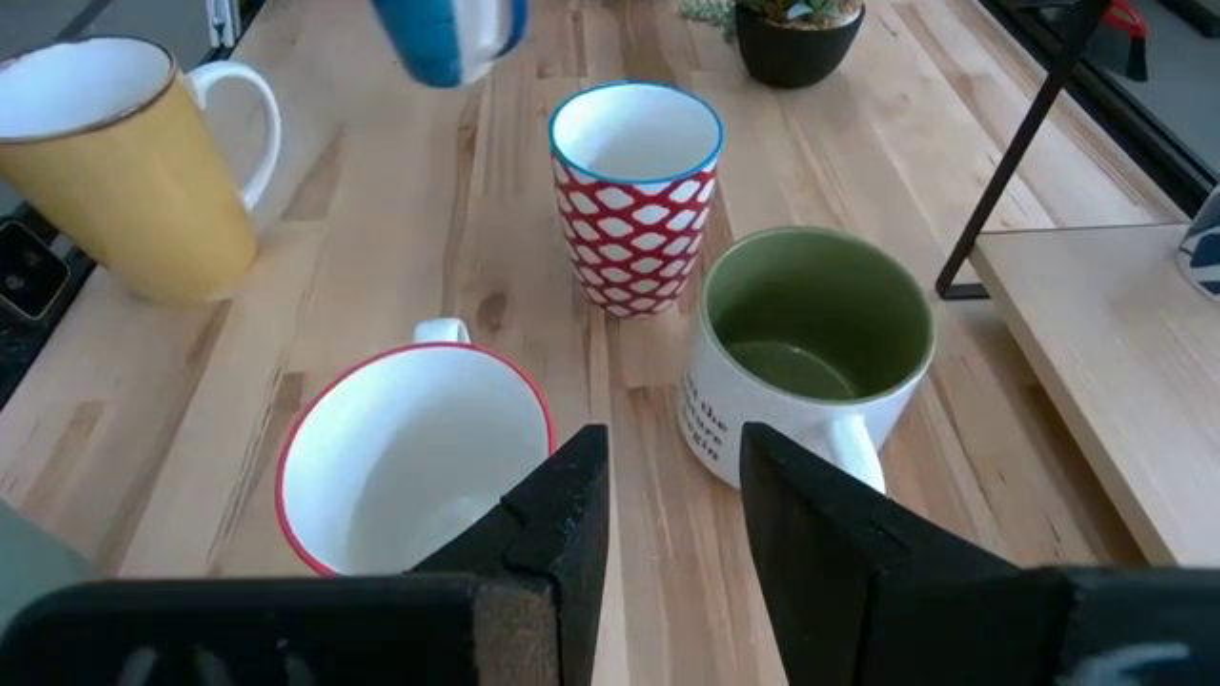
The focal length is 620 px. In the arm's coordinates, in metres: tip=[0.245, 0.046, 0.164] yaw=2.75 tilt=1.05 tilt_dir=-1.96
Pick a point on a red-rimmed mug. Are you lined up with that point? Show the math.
Red-rimmed mug: pixel (410, 467)
Going straight down, the gripper lands at: (651, 676)
Error right in the image ≈ -0.097 m
Error up in the image ≈ 0.066 m
Image right, in the arm's axes = (cos(yaw), sin(yaw)) = (cos(2.75), sin(2.75)) = (-0.924, 0.382)
Image up, in the arm's axes = (-sin(yaw), cos(yaw)) = (-0.382, -0.924)
Move = error right * image right + error up * image up = -0.097 * (-0.924, 0.382) + 0.066 * (-0.382, -0.924) = (0.064, -0.098) m
New position = tip + move = (0.245, 0.046) + (0.064, -0.098) = (0.309, -0.052) m
Distance to move = sqrt(0.064^2 + (-0.098)^2) = 0.117 m
Lined up (within 0.02 m)? 0.117 >= 0.02, so no
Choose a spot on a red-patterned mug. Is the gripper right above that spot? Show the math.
Red-patterned mug: pixel (635, 191)
Going straight down, the gripper lands at: (651, 676)
Error right in the image ≈ -0.004 m
Error up in the image ≈ 0.172 m
Image right, in the arm's axes = (cos(yaw), sin(yaw)) = (cos(2.75), sin(2.75)) = (-0.924, 0.382)
Image up, in the arm's axes = (-sin(yaw), cos(yaw)) = (-0.382, -0.924)
Move = error right * image right + error up * image up = -0.004 * (-0.924, 0.382) + 0.172 * (-0.382, -0.924) = (-0.062, -0.160) m
New position = tip + move = (0.245, 0.046) + (-0.062, -0.160) = (0.183, -0.114) m
Distance to move = sqrt((-0.062)^2 + (-0.160)^2) = 0.172 m
Lined up (within 0.02 m)? 0.172 >= 0.02, so no
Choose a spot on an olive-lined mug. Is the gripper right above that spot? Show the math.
Olive-lined mug: pixel (811, 363)
Going straight down, the gripper lands at: (651, 676)
Error right in the image ≈ 0.089 m
Error up in the image ≈ 0.148 m
Image right, in the arm's axes = (cos(yaw), sin(yaw)) = (cos(2.75), sin(2.75)) = (-0.924, 0.382)
Image up, in the arm's axes = (-sin(yaw), cos(yaw)) = (-0.382, -0.924)
Move = error right * image right + error up * image up = 0.089 * (-0.924, 0.382) + 0.148 * (-0.382, -0.924) = (-0.139, -0.103) m
New position = tip + move = (0.245, 0.046) + (-0.139, -0.103) = (0.106, -0.057) m
Distance to move = sqrt((-0.139)^2 + (-0.103)^2) = 0.173 m
Lined up (within 0.02 m)? 0.173 >= 0.02, so no
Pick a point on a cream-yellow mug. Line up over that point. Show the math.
Cream-yellow mug: pixel (115, 172)
Going straight down, the gripper lands at: (651, 676)
Error right in the image ≈ -0.250 m
Error up in the image ≈ 0.192 m
Image right, in the arm's axes = (cos(yaw), sin(yaw)) = (cos(2.75), sin(2.75)) = (-0.924, 0.382)
Image up, in the arm's axes = (-sin(yaw), cos(yaw)) = (-0.382, -0.924)
Move = error right * image right + error up * image up = -0.250 * (-0.924, 0.382) + 0.192 * (-0.382, -0.924) = (0.158, -0.273) m
New position = tip + move = (0.245, 0.046) + (0.158, -0.273) = (0.403, -0.227) m
Distance to move = sqrt(0.158^2 + (-0.273)^2) = 0.315 m
Lined up before moving (within 0.02 m)? 0.315 >= 0.02, so no
